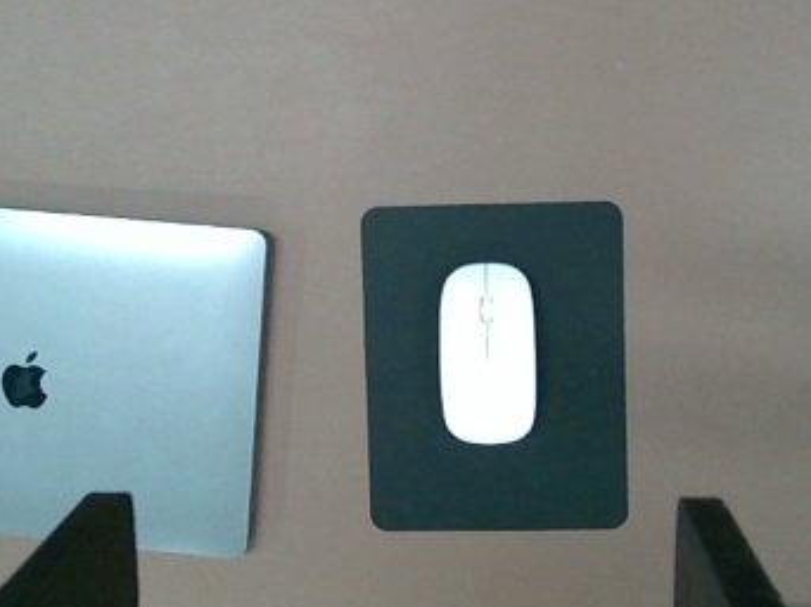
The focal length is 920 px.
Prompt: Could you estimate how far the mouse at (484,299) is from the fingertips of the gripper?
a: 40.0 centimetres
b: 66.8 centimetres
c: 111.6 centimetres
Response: a

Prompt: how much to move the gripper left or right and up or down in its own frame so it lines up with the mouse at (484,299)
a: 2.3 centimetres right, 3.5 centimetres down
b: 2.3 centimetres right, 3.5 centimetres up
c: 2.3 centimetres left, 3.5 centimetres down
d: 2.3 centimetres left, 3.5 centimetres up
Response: a

